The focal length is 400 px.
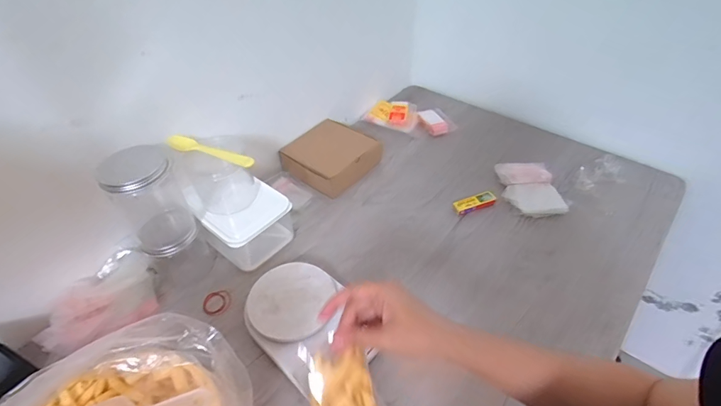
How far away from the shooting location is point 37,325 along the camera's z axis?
65.2cm

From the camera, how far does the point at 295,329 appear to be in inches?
22.66

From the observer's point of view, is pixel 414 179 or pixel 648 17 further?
pixel 414 179

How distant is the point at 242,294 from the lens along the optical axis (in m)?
0.66

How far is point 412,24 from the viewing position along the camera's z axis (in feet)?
3.41

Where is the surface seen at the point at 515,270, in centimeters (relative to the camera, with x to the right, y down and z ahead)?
(26.2, 11.4, 67.2)

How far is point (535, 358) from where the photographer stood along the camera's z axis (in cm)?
34.2

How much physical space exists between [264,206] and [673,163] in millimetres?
786

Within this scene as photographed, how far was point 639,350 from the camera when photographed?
1.16m

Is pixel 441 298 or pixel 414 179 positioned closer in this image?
pixel 441 298

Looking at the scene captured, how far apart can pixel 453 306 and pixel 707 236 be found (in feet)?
2.12

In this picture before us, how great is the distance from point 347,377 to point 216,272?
0.42m

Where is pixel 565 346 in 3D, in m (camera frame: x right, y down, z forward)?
(0.306, 0.214, 0.593)

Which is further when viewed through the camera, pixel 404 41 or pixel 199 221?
pixel 404 41

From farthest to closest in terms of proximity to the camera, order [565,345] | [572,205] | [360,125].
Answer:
[360,125], [572,205], [565,345]

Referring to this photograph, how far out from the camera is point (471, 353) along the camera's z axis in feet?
1.15

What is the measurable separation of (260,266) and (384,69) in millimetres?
782

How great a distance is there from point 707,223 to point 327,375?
91.1cm

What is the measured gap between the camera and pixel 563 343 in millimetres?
597

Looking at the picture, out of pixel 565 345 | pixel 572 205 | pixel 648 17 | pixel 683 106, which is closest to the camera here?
pixel 648 17

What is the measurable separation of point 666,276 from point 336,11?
110.4cm

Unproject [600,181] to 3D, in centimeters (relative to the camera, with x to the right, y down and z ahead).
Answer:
(47.0, -4.2, 78.1)

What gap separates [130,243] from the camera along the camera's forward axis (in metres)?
0.70
